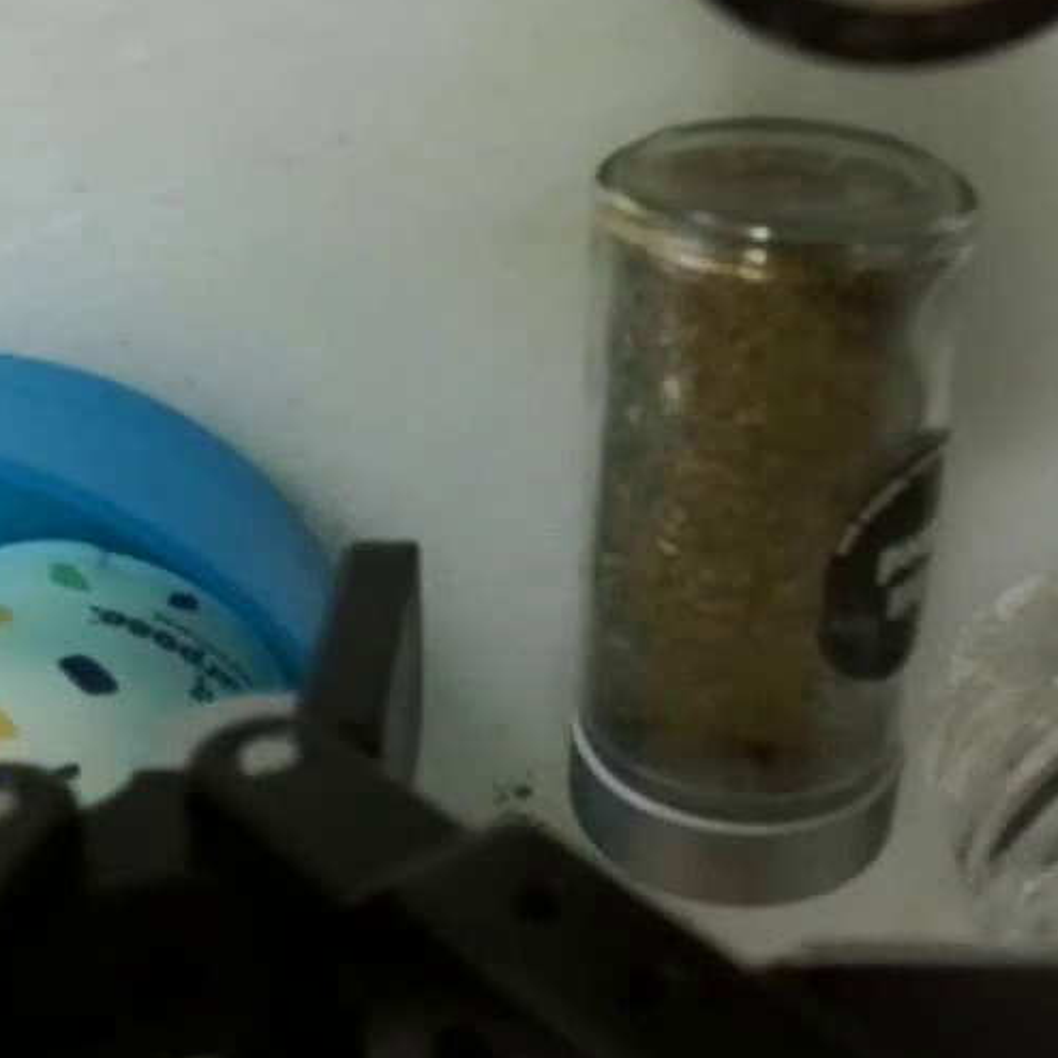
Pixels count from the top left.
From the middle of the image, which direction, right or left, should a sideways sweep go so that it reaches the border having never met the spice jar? left
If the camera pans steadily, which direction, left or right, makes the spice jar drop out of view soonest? left
